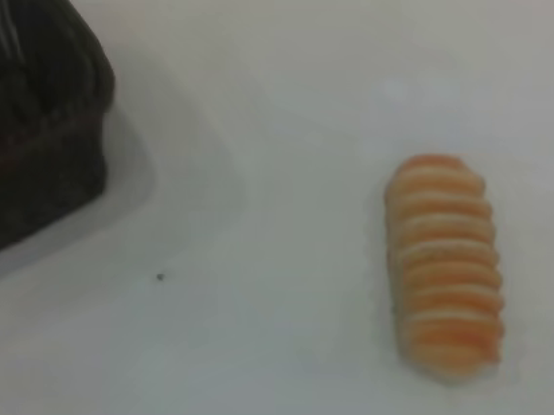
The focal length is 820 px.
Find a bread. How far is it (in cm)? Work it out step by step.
Pixel: (443, 258)
Edge pixels: (391, 272), (497, 259)
Span in the image = sqrt((497 - 391)**2 + (272 - 259)**2) = 107 px
Physical span ~ 6.2 cm
Depth = focal length * physical span / span in the image = 820 * 6.2 / 107 = 47.5 cm
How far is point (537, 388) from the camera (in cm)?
47.1
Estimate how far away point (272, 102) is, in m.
0.597
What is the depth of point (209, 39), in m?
0.633
